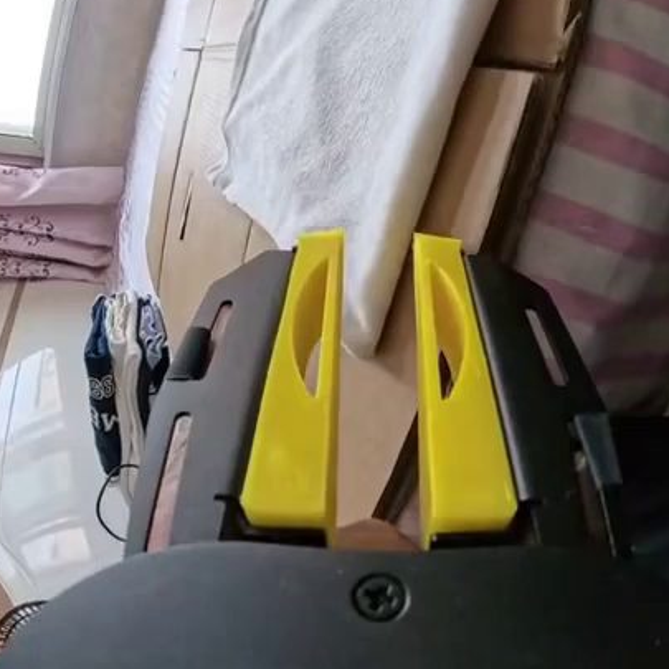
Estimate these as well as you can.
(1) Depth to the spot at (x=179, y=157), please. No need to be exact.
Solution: approximately 1.1 metres
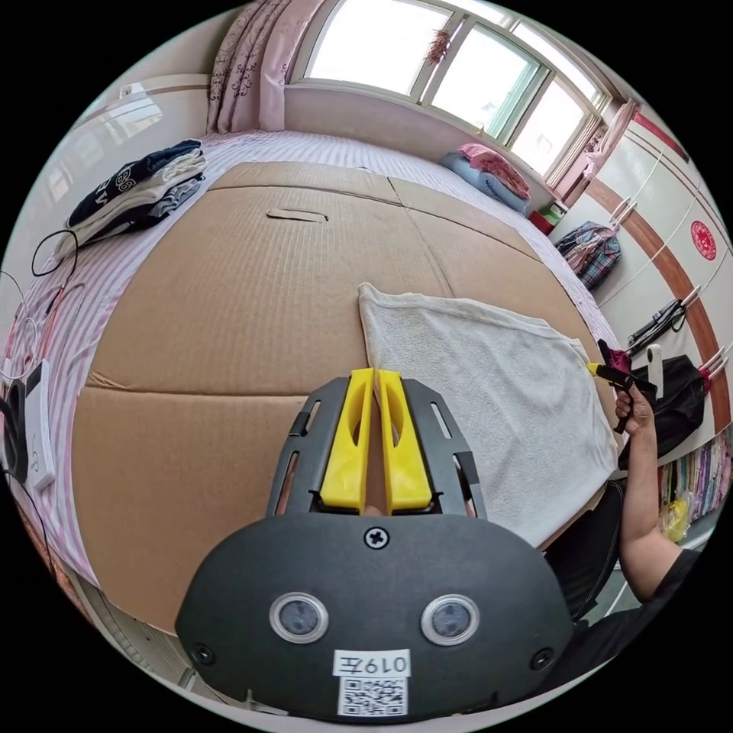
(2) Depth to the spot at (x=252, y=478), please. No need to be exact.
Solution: approximately 0.2 metres
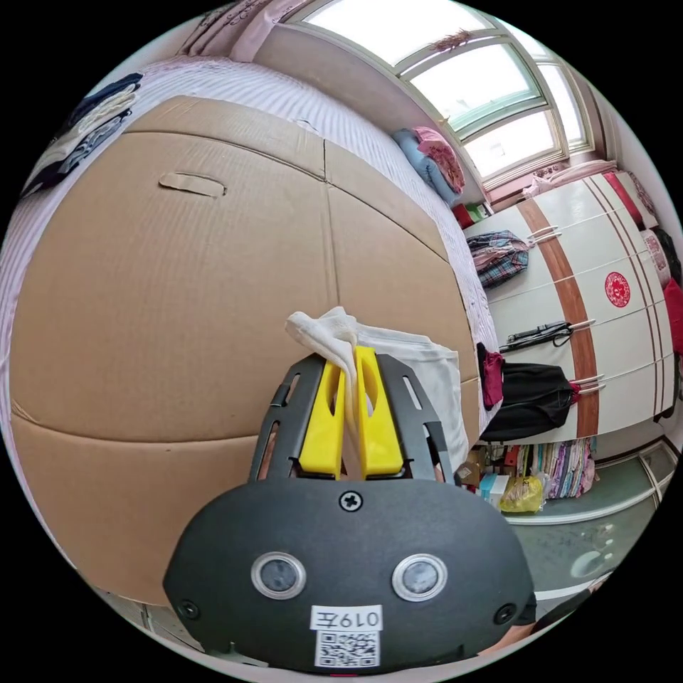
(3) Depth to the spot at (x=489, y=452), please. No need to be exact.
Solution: approximately 2.4 metres
